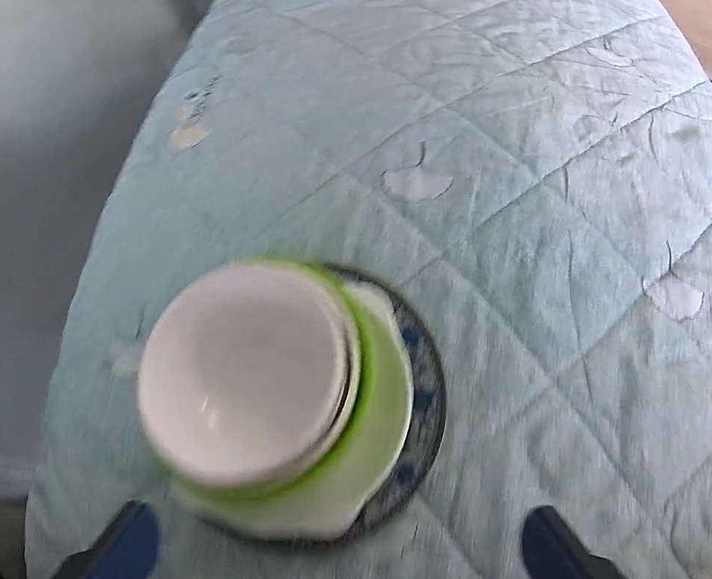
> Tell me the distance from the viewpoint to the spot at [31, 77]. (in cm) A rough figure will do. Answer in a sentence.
The spot at [31, 77] has a depth from the camera of 59 cm.
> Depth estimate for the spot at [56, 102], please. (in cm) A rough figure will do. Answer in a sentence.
From the viewpoint of this photo, the spot at [56, 102] is 66 cm away.
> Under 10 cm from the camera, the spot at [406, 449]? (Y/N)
N
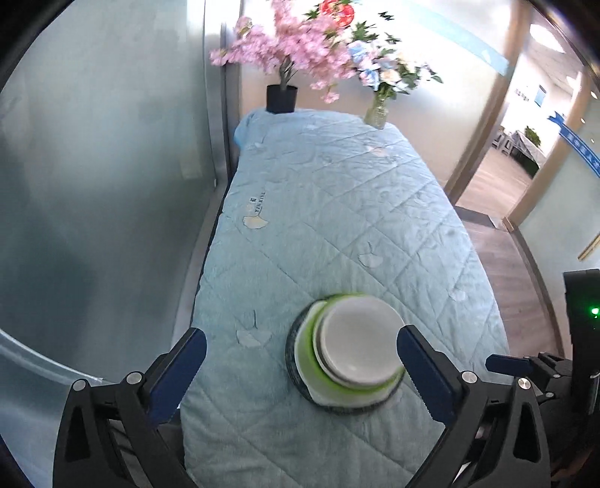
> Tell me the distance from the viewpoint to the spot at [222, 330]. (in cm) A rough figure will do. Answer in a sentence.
The spot at [222, 330] has a depth from the camera of 30 cm.
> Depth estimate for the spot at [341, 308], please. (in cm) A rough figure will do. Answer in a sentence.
From the viewpoint of this photo, the spot at [341, 308] is 25 cm away.
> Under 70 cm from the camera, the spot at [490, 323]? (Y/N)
Y
